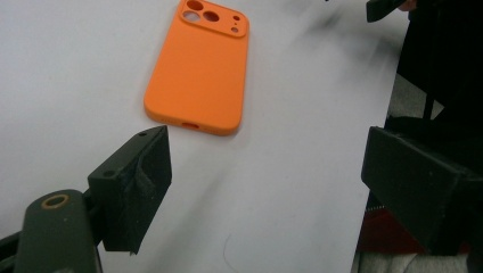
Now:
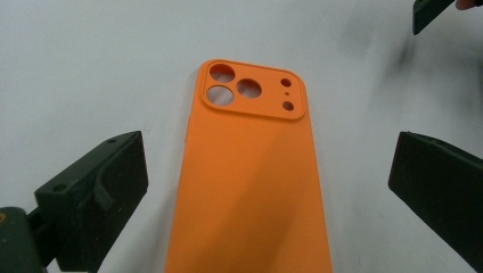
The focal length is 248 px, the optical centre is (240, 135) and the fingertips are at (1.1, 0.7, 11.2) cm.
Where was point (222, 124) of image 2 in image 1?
[190, 31]
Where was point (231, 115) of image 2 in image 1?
[197, 27]
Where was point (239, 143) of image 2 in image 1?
[200, 42]
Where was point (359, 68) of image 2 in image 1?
[292, 23]
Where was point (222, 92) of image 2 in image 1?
[193, 15]
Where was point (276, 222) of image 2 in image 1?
[215, 80]
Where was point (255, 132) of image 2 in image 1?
[211, 38]
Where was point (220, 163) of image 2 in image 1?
[186, 48]
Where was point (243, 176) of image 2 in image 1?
[199, 57]
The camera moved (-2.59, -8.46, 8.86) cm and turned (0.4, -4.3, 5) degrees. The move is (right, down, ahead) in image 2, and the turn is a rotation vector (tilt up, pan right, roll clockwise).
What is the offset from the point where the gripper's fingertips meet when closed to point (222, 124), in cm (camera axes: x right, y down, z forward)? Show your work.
In image 1: (190, 31)
Lens distortion: small
With the camera's turn undone = (190, 31) rotated by (-0.4, 4.3, -5) degrees = (201, 38)
Shift in y = 38 - 124 = -86 px
Pixels from centre = 38 - 135 = -97 px
Depth = (focal length * move down - pixels from centre * move ahead) / shift = (248 * (-8.46) - (-97) * 8.86) / (-86) = (-2098.08 - (-859.42)) / (-86) = -1238.66 / (-86) = 14.4 cm
Right of the camera = (x - centre x) * depth / focal length = (222 - 240) * 14.4 / 248 = -1.0 cm
Down from the camera = (y - centre y) * depth / focal length = (124 - 135) * 14.4 / 248 = -0.6 cm
Offset = (right, down, depth) - fingertips = (-1.0, -0.6, 14.4) - (1.1, 0.7, 11.2) = (-2.1, -1.3, 3.2) cm
Would the fingertips close on that exact spot? no
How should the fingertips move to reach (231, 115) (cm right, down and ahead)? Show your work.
In image 1: (197, 27)
Lens distortion: small
With the camera's turn undone = (197, 27) rotated by (-0.4, 4.3, -5) degrees = (207, 34)
Shift in y = 34 - 115 = -81 px
Pixels from centre = 34 - 135 = -101 px
Depth = (focal length * move down - pixels from centre * move ahead) / shift = (248 * (-8.46) - (-101) * 8.86) / (-81) = (-2098.08 - (-894.86)) / (-81) = -1203.22 / (-81) = 14.9 cm
Right of the camera = (x - centre x) * depth / focal length = (231 - 240) * 14.9 / 248 = -0.5 cm
Down from the camera = (y - centre y) * depth / focal length = (115 - 135) * 14.9 / 248 = -1.2 cm
Offset = (right, down, depth) - fingertips = (-0.5, -1.2, 14.9) - (1.1, 0.7, 11.2) = (-1.6, -1.9, 3.7) cm
Would the fingertips close on that exact spot? no
